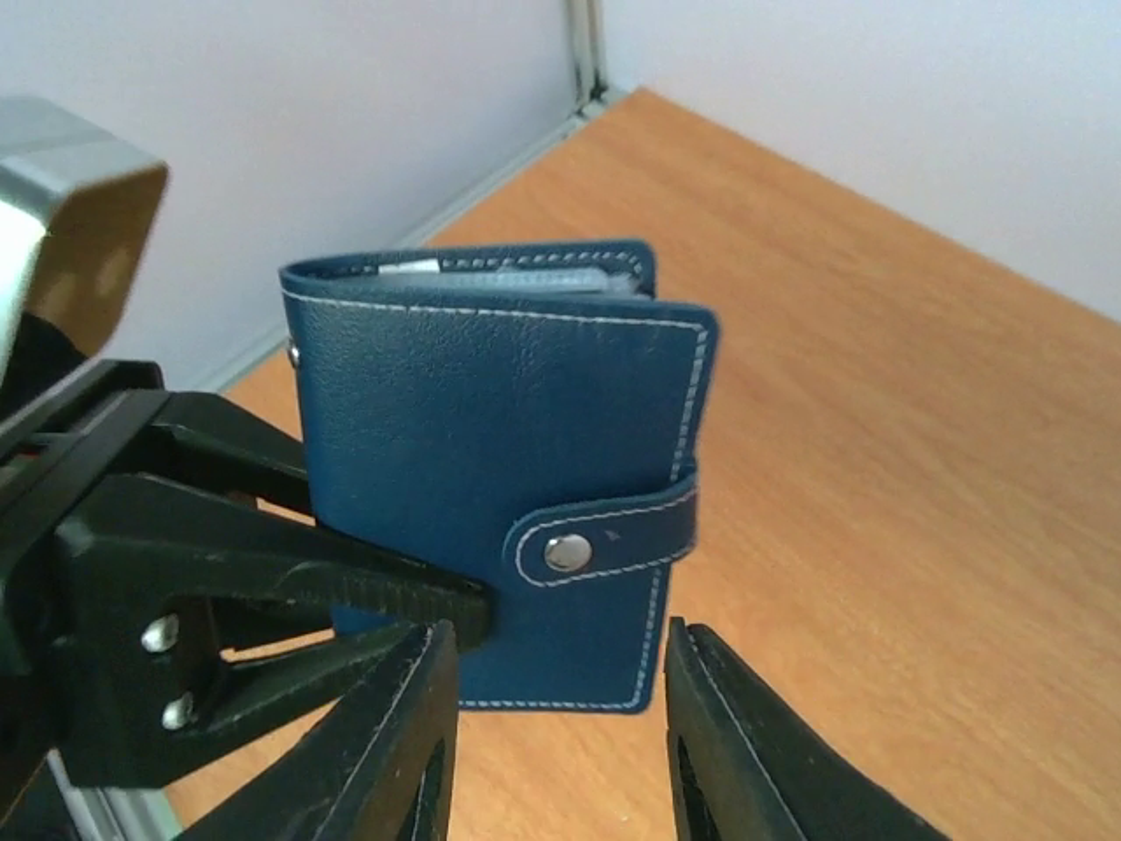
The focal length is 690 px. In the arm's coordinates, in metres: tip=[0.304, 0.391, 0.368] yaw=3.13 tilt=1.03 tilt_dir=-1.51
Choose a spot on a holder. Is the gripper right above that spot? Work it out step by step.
Holder: pixel (493, 437)
Spot straight below the gripper: (634, 808)
Offset right in the picture ≈ -0.015 m
Offset up in the picture ≈ 0.045 m
Picture right, in the arm's axes = (cos(yaw), sin(yaw)) = (cos(3.13), sin(3.13)) = (-1.000, 0.012)
Picture up, in the arm's axes = (-sin(yaw), cos(yaw)) = (-0.012, -1.000)
Move = offset right × picture right + offset up × picture up = -0.015 × (-1.000, 0.012) + 0.045 × (-0.012, -1.000) = (0.014, -0.045) m
Target = tip + move = (0.304, 0.391) + (0.014, -0.045) = (0.318, 0.346) m
Length of the move = √(0.014² + (-0.045)²) = 0.047 m
Lined up (within 0.02 m)? 0.047 ≥ 0.02, so no
